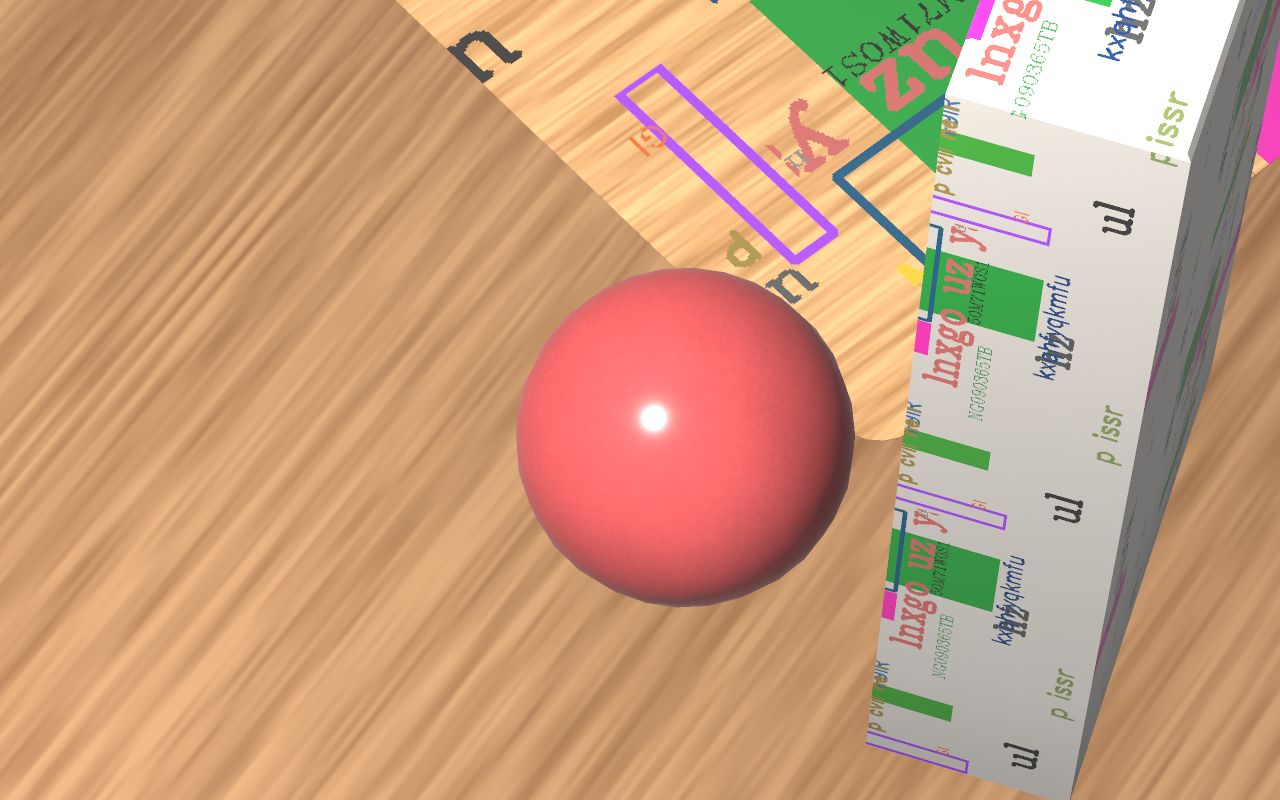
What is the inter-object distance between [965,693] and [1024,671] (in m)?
0.01

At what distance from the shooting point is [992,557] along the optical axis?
0.87 m

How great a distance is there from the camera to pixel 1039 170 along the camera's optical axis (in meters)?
0.78

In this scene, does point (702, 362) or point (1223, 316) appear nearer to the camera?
point (702, 362)

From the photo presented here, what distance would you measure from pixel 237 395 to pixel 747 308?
10.3 centimetres

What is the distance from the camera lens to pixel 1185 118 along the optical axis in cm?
77.4

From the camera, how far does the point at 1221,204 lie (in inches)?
34.16

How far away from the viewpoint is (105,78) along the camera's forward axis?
1.00m

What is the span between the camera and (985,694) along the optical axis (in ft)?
2.98

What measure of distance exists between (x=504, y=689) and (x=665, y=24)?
0.14 metres

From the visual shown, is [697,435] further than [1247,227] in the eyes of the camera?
No

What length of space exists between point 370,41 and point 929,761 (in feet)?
0.58

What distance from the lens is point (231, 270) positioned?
98.4cm

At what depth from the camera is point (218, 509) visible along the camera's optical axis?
957 mm

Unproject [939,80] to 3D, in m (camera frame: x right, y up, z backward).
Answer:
(0.054, 0.058, -1.009)

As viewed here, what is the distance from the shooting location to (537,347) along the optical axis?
3.204 feet

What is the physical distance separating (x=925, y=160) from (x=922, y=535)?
0.14 meters

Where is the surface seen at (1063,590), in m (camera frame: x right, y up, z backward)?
(0.066, -0.030, -0.874)

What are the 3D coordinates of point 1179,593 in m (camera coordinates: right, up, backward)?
(0.092, -0.033, -0.953)

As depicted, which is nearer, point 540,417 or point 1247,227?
point 540,417

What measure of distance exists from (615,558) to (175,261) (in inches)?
4.52
